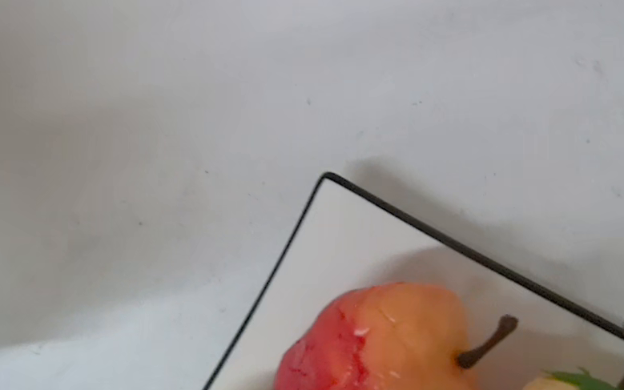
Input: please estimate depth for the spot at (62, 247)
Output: 28.6 centimeters.
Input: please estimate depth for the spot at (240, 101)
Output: 28.1 centimeters.
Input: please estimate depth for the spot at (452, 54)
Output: 24.4 centimeters.
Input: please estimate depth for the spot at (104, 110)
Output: 31.6 centimeters.
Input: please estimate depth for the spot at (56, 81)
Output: 34.2 centimeters.
